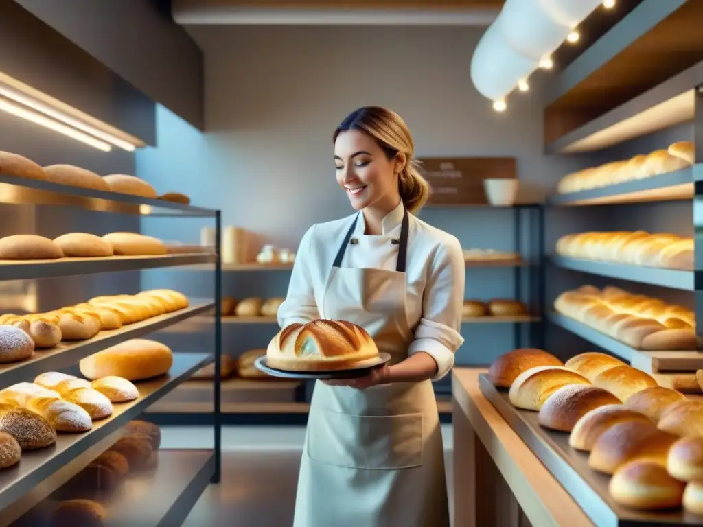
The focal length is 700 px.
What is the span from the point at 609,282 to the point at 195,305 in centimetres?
286

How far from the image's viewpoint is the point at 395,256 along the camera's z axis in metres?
1.74

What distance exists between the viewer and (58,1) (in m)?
2.62

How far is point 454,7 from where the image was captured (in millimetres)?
3945

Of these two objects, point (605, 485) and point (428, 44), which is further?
point (428, 44)

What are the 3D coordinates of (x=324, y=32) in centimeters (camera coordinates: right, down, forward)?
(-19, -162, 488)

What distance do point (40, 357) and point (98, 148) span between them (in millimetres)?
2447

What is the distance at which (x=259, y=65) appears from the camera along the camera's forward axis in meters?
4.91

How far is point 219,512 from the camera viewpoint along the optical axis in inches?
121

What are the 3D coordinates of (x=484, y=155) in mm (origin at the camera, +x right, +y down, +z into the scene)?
(928, -755, 4879)

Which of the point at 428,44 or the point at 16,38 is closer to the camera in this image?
the point at 16,38

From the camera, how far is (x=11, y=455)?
1557mm

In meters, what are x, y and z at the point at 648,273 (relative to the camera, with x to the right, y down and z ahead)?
(1.21, 0.04, 2.84)

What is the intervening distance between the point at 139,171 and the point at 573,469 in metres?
4.23

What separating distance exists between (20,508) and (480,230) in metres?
3.51

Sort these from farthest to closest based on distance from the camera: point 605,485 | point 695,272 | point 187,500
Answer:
point 187,500
point 695,272
point 605,485

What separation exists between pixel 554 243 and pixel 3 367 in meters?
4.04

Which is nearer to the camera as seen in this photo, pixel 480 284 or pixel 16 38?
pixel 16 38

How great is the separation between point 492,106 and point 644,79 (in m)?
1.30

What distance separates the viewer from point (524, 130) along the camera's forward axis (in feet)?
16.0

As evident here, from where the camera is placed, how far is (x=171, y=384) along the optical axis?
271 cm

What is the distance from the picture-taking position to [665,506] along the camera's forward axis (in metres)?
1.00

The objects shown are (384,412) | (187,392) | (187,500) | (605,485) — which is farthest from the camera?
(187,392)
